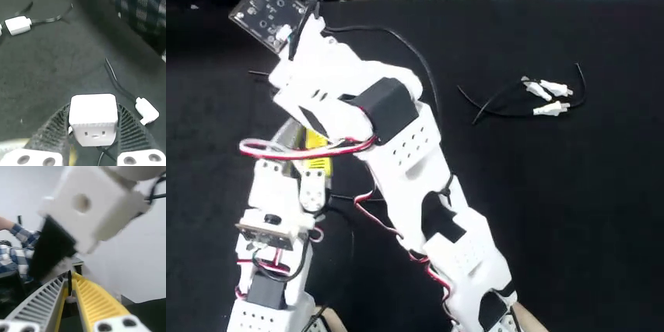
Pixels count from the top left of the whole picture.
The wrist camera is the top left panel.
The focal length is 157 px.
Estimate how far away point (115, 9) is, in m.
0.543
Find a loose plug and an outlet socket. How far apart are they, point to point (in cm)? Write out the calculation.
Loose plug: at (147, 111), depth ≈ 35.1 cm
Outlet socket: at (94, 121), depth ≈ 10.7 cm
Difference across the image ≈ 11.4 cm
Depth difference = 35.1 − 10.7 = 24.4 cm
Total distance = √(difference across the image² + depth difference²) = √(11.4² + 24.4²) = 26.9 cm
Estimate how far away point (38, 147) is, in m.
0.078
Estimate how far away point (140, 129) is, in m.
0.096
